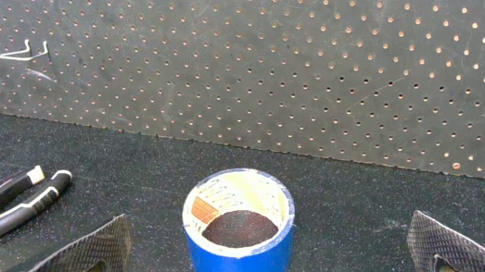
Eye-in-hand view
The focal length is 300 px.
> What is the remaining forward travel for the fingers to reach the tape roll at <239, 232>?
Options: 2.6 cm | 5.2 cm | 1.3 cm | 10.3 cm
10.3 cm
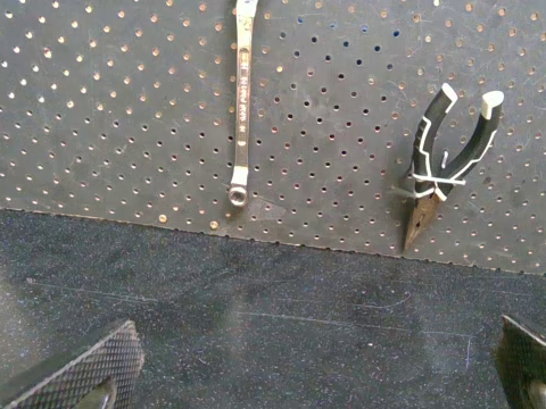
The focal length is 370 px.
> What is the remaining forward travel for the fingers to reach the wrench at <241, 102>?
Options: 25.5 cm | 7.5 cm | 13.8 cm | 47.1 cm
25.5 cm
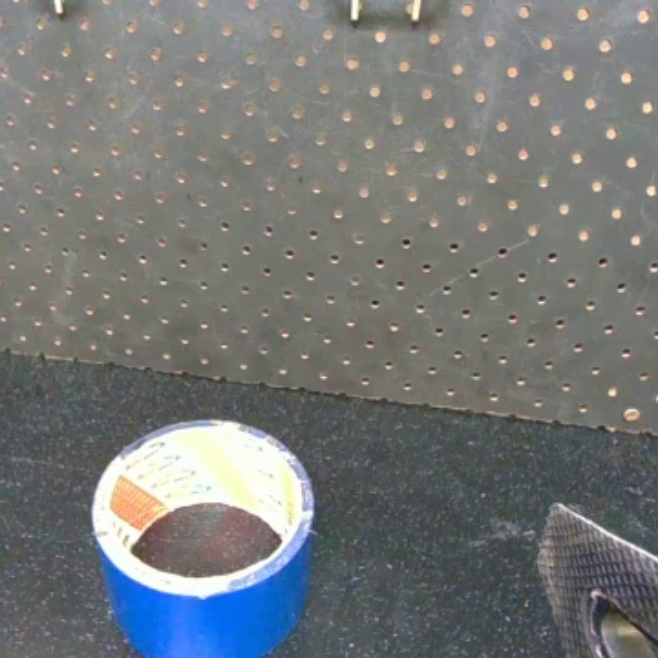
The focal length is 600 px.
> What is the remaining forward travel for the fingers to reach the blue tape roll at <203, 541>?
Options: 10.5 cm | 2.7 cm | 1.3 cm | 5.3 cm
10.5 cm
